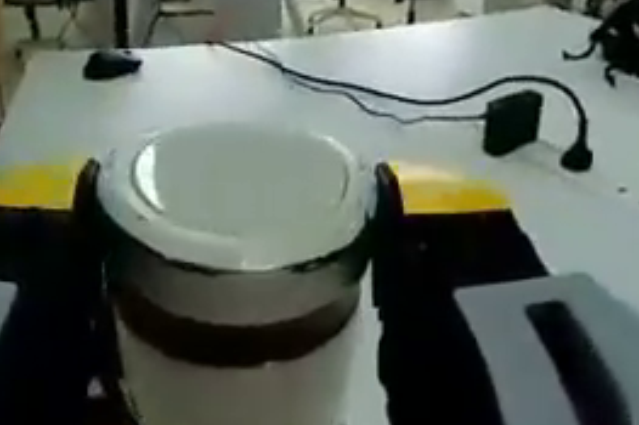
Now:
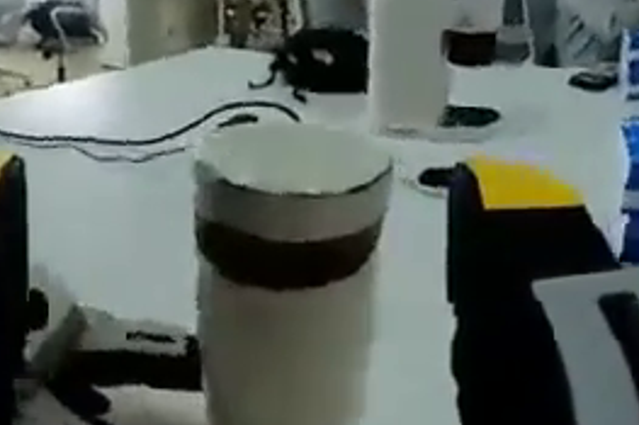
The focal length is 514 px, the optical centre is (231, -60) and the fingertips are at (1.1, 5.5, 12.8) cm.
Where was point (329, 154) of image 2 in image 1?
[292, 196]
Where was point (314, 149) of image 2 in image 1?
[268, 185]
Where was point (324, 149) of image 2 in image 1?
[283, 187]
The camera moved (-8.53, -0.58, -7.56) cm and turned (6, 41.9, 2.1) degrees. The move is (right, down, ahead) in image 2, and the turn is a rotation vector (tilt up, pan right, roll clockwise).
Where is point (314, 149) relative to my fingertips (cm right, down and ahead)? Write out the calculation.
In image 1: (268, 185)
Lens distortion: large, but it mostly cancels out here
Without the rotation = (268, 185) rotated by (-6, -41.9, -2.1) degrees = (-166, 340)
Shift in x = -166 - 314 = -480 px
Pixels from centre = -166 - 231 = -397 px
Depth = (focal length * move right - pixels from centre * move ahead) / shift = (514 * (-8.53) - (-397) * (-7.56)) / (-480) = (-4384.42 - 3001.32) / (-480) = -7385.74 / (-480) = 15.4 cm
Right of the camera: about 2.7 cm
Down from the camera: about 6.7 cm
Offset = (right, down, depth) - fingertips = (2.7, 6.7, 15.4) - (1.1, 5.5, 12.8) = (1.6, 1.2, 2.6) cm
Between the fingers? no
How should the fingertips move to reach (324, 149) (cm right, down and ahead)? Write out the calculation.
In image 1: (283, 187)
Lens distortion: large, but it mostly cancels out here
Without the rotation = (283, 187) rotated by (-6, -41.9, -2.1) degrees = (-141, 333)
Shift in x = -141 - 324 = -465 px
Pixels from centre = -141 - 231 = -372 px
Depth = (focal length * move right - pixels from centre * move ahead) / shift = (514 * (-8.53) - (-372) * (-7.56)) / (-465) = (-4384.42 - 2812.32) / (-465) = -7196.74 / (-465) = 15.5 cm
Right of the camera: about 3.0 cm
Down from the camera: about 6.8 cm
Offset = (right, down, depth) - fingertips = (3.0, 6.8, 15.5) - (1.1, 5.5, 12.8) = (1.9, 1.3, 2.7) cm
Between the fingers? no
